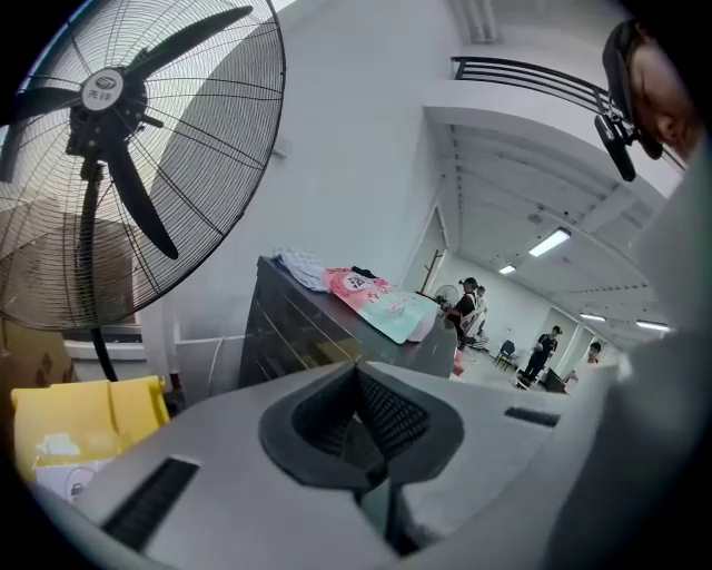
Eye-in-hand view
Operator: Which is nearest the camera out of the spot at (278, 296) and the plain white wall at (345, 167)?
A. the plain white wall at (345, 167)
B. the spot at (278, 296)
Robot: B.
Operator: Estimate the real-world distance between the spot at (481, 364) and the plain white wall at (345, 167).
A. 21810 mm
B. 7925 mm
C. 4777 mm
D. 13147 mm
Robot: C.
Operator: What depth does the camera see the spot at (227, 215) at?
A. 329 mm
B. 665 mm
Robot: A.
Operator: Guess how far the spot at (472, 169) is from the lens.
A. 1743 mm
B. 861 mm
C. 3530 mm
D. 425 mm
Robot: A.
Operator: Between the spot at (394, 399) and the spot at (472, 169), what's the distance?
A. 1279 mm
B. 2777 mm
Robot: B.
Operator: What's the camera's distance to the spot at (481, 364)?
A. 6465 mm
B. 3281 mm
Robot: B.
